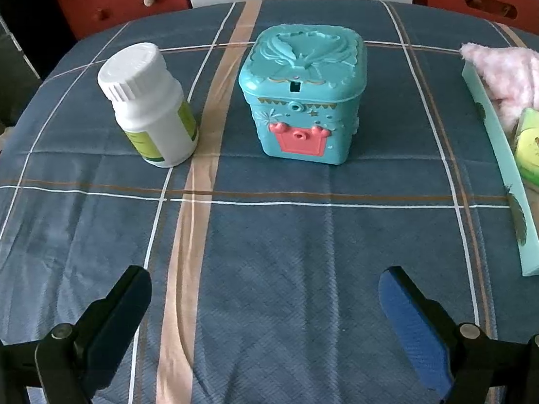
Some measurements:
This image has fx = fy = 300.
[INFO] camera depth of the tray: 20.2 cm
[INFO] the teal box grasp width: 7.5 cm
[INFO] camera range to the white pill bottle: 19.5 cm
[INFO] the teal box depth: 16.8 cm
